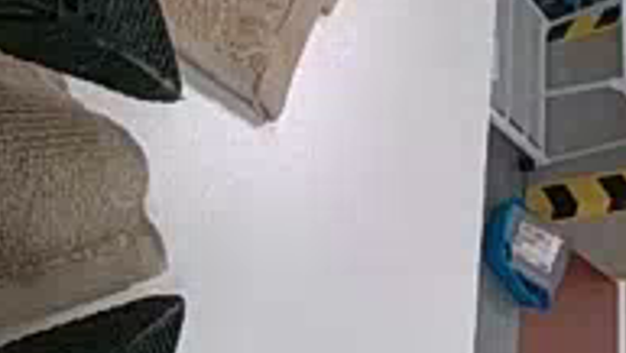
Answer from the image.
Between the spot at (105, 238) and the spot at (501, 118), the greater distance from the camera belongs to the spot at (501, 118).
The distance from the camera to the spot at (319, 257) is 1 ft.
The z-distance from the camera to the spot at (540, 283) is 6 ft.
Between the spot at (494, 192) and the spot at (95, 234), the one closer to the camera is the spot at (95, 234).
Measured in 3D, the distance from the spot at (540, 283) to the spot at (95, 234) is 6 ft.
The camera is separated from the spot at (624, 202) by 7 ft.
